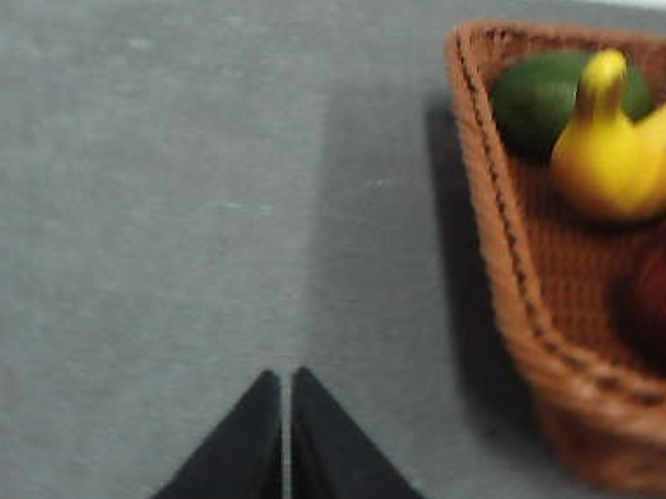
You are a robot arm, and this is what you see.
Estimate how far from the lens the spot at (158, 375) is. about 28.0 cm
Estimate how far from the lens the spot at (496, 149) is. about 31.7 cm
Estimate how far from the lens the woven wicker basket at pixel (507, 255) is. about 25.9 cm
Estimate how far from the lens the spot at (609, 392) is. about 21.8 cm
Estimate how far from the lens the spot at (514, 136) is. about 41.1 cm
